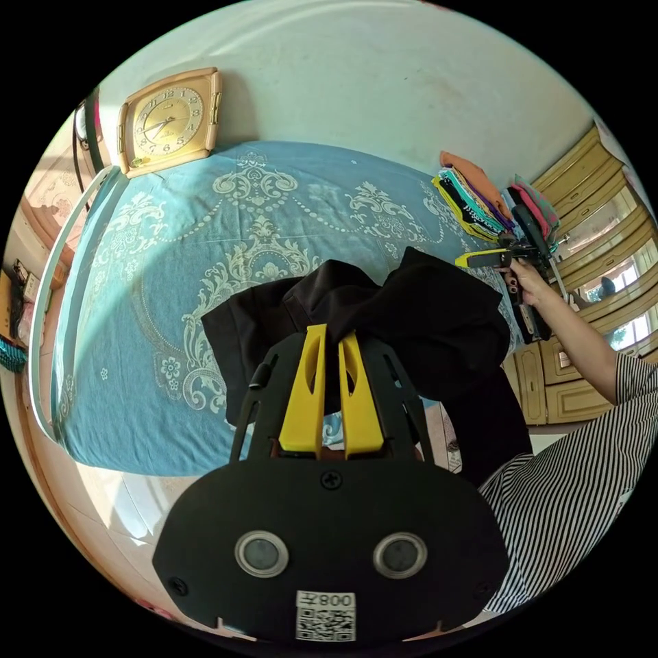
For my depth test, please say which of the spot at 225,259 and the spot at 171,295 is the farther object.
spot at 225,259
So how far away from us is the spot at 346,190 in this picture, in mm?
550
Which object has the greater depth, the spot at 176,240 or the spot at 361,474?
spot at 176,240
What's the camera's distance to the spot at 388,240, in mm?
534
